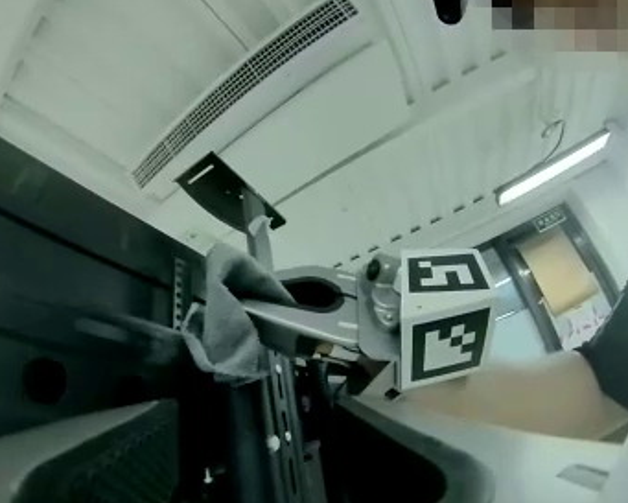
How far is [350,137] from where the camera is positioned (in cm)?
147.6

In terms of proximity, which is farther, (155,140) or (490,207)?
(490,207)

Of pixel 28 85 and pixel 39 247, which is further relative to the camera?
pixel 28 85

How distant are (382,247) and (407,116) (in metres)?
1.967

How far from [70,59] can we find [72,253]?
1478 millimetres

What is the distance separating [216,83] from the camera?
111.6cm

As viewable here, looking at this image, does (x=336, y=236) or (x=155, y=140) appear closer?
(x=155, y=140)

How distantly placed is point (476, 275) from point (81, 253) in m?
0.385

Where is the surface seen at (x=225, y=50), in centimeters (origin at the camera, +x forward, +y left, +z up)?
(118.1, 39.8, 101.4)

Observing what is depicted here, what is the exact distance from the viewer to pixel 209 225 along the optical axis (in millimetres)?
1769

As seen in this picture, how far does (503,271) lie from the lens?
3.051m

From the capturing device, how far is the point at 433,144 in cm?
209.8

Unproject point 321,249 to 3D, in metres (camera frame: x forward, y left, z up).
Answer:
(3.039, -0.082, 0.021)

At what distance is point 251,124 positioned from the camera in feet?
4.206

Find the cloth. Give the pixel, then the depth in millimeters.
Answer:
[218, 310], 173 millimeters

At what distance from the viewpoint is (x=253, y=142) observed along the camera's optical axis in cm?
135.5

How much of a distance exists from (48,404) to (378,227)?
2.959 m

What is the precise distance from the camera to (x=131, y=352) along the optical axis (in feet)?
0.614
